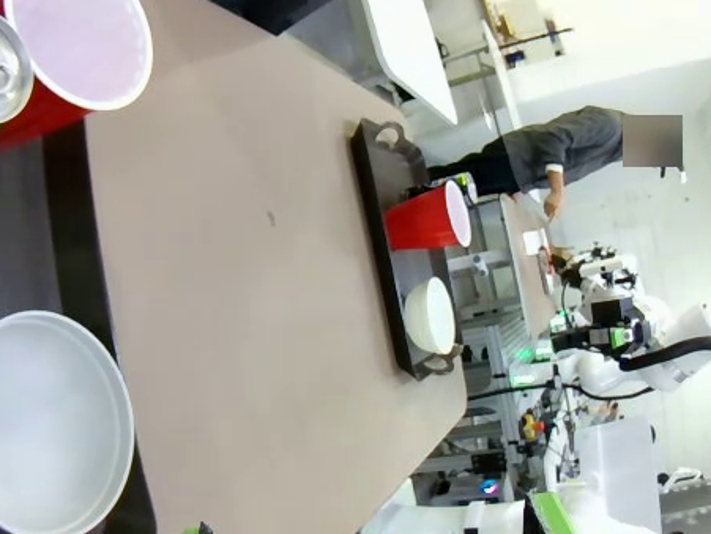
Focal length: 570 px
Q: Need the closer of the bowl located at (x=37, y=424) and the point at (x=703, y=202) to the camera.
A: It looks like the bowl located at (x=37, y=424) is nearer.
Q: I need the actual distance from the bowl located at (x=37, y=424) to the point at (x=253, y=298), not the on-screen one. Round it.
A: Somewhere around 0.28 m.
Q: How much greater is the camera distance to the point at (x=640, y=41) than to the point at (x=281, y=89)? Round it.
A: That's about 2.87 m.
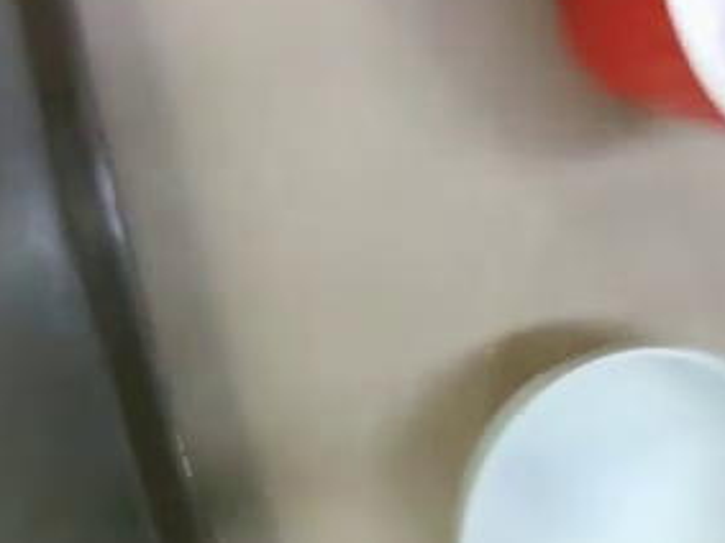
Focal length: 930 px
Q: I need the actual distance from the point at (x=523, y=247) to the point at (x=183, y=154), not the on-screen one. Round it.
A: Somewhere around 0.12 m.
